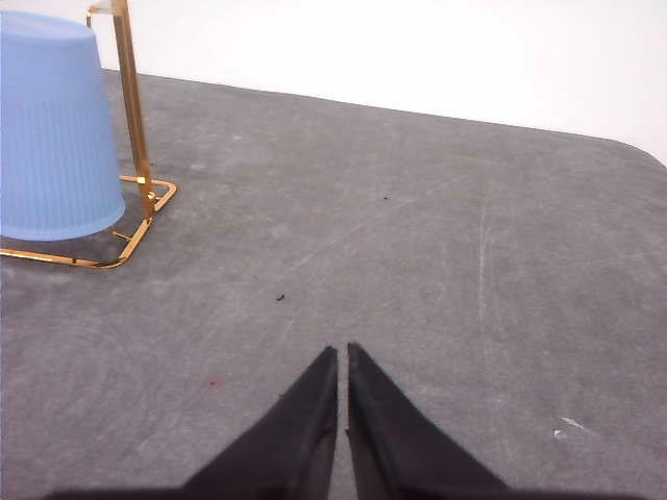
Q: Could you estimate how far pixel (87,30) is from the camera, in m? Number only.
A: 0.255
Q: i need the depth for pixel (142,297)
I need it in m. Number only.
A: 0.299
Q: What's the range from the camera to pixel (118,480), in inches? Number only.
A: 8.0
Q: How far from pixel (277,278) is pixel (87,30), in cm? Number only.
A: 18.3
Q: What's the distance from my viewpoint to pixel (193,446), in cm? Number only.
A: 22.0
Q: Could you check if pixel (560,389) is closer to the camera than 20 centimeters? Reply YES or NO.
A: NO
